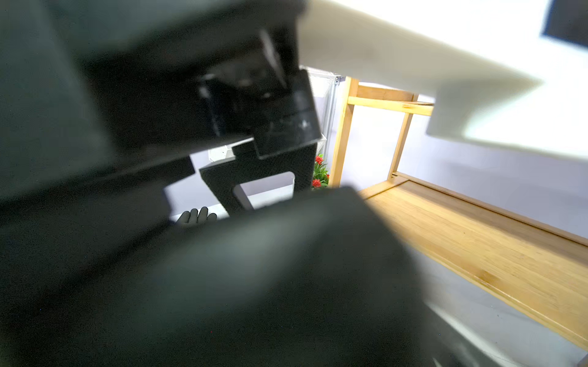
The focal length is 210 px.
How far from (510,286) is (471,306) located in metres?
0.25

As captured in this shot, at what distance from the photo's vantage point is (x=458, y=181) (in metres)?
0.54

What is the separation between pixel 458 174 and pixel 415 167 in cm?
10.5

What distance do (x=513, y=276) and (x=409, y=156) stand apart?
45.5cm

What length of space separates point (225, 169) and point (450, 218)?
0.35 meters

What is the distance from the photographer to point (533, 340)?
0.34 meters

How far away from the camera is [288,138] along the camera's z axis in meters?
0.06

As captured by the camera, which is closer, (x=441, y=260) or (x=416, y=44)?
(x=416, y=44)

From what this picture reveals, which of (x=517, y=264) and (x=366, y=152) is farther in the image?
(x=366, y=152)

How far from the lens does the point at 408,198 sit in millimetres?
358

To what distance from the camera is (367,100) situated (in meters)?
0.26

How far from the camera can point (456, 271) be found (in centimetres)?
21.7

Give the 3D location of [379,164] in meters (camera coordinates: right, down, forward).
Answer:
(0.305, -0.045, 0.707)

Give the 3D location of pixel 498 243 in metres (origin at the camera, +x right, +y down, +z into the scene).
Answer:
(0.271, 0.079, 0.268)

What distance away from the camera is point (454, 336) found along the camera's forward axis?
0.33 metres

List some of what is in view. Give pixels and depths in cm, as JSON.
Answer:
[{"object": "shelf", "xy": [477, 242], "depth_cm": 26.6}]

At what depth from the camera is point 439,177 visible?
1.880 ft

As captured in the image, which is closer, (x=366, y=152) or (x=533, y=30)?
(x=533, y=30)
